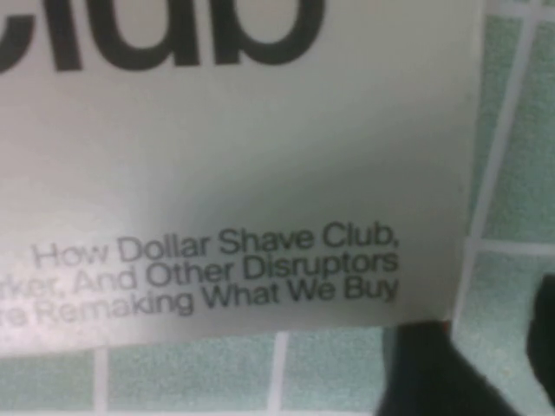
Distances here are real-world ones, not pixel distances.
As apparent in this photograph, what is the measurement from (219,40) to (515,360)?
0.107m

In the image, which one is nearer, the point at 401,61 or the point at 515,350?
the point at 401,61

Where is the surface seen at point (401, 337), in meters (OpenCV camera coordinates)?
(0.022, 0.020, 0.087)

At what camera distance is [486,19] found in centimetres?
10.1

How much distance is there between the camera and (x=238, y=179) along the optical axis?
0.261 feet

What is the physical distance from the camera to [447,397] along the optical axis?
0.070m

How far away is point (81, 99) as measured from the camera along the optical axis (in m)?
0.073

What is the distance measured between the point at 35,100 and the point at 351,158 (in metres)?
0.046

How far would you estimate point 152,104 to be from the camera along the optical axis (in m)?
0.074

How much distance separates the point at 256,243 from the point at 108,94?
0.031 metres

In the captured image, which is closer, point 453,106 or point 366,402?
point 453,106

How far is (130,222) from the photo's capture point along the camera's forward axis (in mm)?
80

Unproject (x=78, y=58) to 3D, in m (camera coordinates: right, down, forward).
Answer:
(-0.026, -0.021, 0.071)

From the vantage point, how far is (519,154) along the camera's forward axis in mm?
111

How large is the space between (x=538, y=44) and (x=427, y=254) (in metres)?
0.051

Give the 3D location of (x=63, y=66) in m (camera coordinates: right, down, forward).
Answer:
(-0.028, -0.020, 0.071)

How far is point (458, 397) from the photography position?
0.070 m

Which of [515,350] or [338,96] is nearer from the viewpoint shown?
[338,96]

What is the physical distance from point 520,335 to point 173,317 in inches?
3.44

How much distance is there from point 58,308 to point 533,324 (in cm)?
9.9

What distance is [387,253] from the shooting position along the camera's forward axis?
0.282 feet
